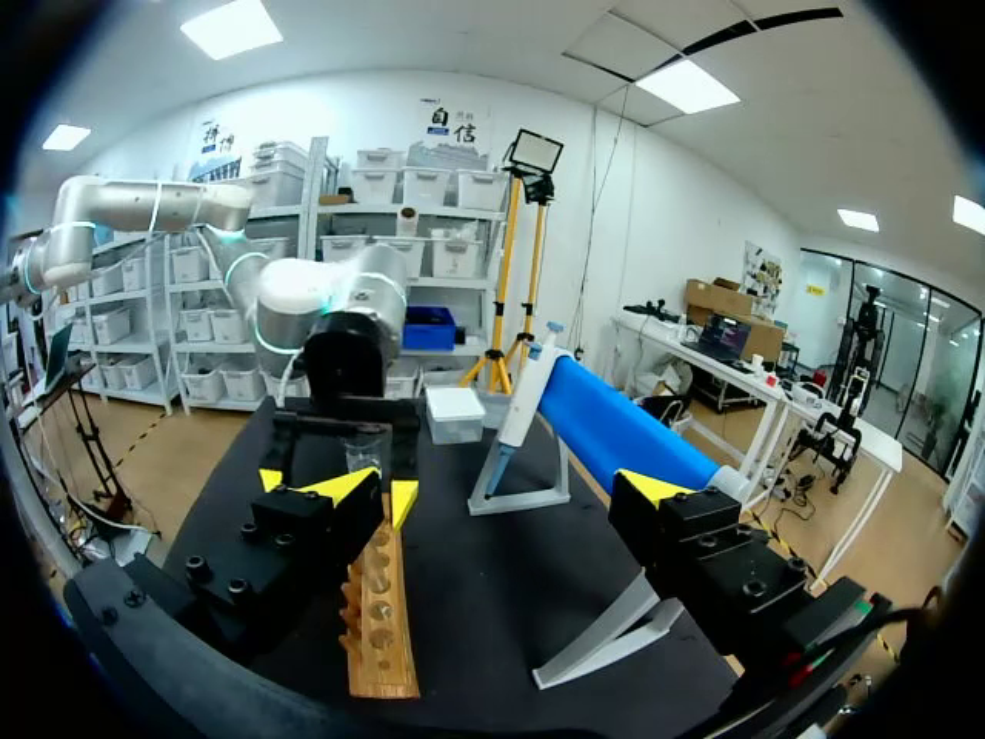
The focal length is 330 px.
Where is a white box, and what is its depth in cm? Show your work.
Position in the image: (456, 414)
Edge pixels: (428, 416), (484, 416)
Size in pixels = 484 - 428 = 56 px
True size: about 10.7 cm
Distance from the camera = focal length * true size / size in pixels = 330 * 10.7 / 56 = 63.1 cm
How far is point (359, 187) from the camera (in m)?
1.58
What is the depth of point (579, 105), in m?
2.08
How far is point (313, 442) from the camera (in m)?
0.56
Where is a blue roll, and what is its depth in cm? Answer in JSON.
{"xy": [607, 430], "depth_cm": 24.9}
